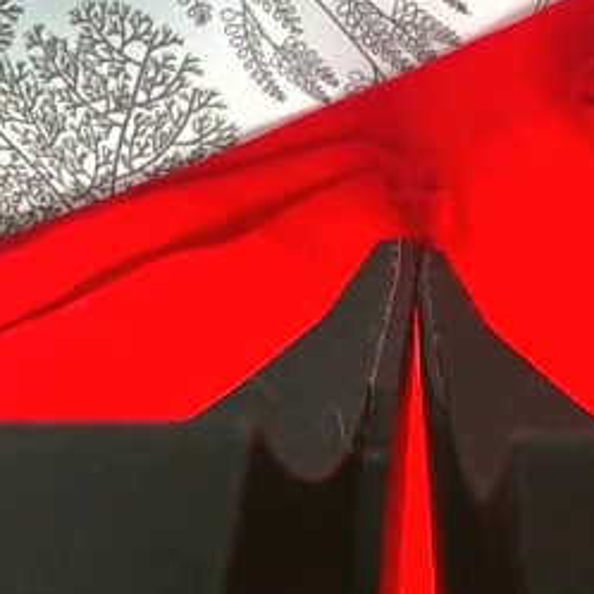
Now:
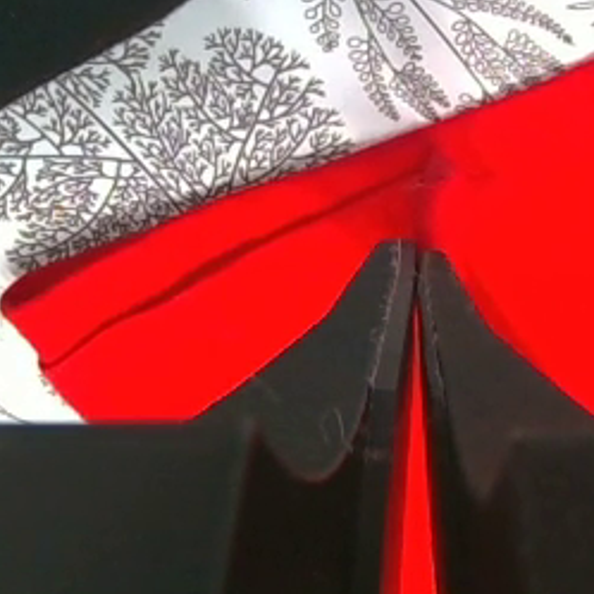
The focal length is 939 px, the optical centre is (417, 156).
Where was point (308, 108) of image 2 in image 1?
[187, 89]
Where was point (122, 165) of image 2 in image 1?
[0, 153]
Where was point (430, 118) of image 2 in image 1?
[319, 98]
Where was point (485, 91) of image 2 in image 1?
[376, 68]
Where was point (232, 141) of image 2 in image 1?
[111, 126]
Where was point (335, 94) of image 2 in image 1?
[214, 73]
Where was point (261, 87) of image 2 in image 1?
[134, 65]
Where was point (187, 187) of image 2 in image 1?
[69, 176]
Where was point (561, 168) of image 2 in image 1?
[466, 153]
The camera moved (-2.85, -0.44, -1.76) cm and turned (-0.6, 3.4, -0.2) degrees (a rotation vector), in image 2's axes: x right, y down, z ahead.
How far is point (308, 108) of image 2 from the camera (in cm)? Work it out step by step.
Same point in image 1: (187, 89)
Lens distortion: small
Corrected for the turn = (187, 89) rotated by (0.6, -3.4, 0.2) degrees = (127, 77)
Shift in x = 127 - 308 = -181 px
Pixels from centre = 127 - 417 = -290 px
Depth = (focal length * move right - pixels from centre * move ahead) / shift = (939 * (-2.85) - (-290) * (-1.76)) / (-181) = (-2676.15 - 510.4) / (-181) = -3186.55 / (-181) = 17.6 cm
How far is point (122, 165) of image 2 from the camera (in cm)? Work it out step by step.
Same point in image 1: (0, 153)
Lens distortion: small
Corrected for the turn = (0, 153) rotated by (0.6, -3.4, 0.2) degrees = (-69, 141)
Shift in x = -69 - 122 = -191 px
Pixels from centre = -69 - 417 = -486 px
Depth = (focal length * move right - pixels from centre * move ahead) / shift = (939 * (-2.85) - (-486) * (-1.76)) / (-191) = (-2676.15 - 855.36) / (-191) = -3531.51 / (-191) = 18.5 cm
